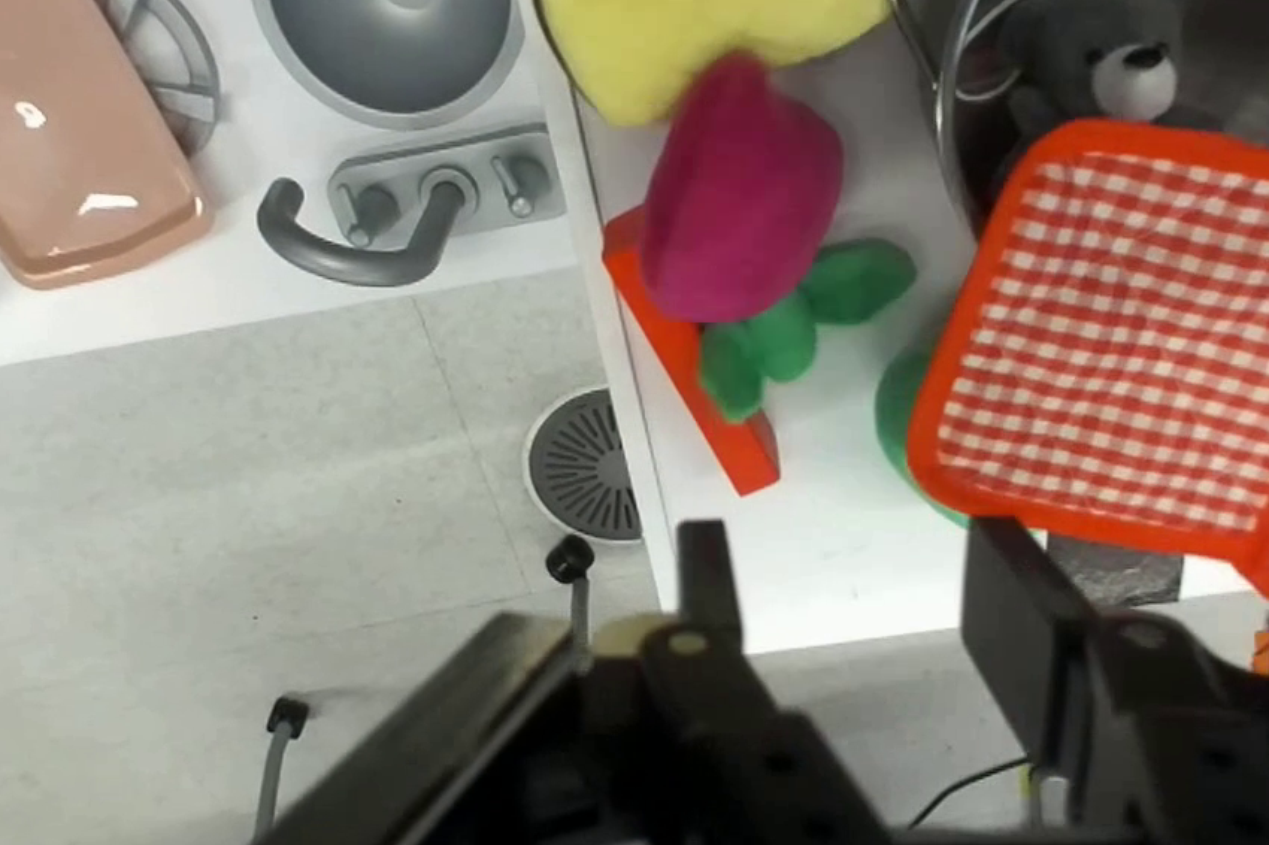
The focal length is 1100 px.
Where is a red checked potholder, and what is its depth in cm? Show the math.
Location: (1189, 273)
Edge pixels: (1115, 544), (1224, 136)
Size in the image = √((1224 − 1115)² + (544 − 136)²) = 422 px
True size ≈ 10.4 cm
Distance from the camera = focal length × true size / size in the image = 1100 × 10.4 / 422 = 27.1 cm
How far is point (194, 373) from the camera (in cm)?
131.0
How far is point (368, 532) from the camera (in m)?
1.438
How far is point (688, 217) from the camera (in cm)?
25.7
